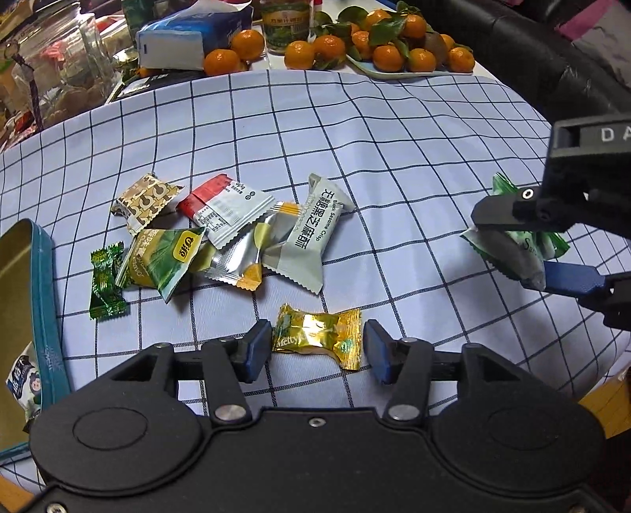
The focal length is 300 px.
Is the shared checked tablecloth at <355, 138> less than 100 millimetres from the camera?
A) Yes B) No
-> B
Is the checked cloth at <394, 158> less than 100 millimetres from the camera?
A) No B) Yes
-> A
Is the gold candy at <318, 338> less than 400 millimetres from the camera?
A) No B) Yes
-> B
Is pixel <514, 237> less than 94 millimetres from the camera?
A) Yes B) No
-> B
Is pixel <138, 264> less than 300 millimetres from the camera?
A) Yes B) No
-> A
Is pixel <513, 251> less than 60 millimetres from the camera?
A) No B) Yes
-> A
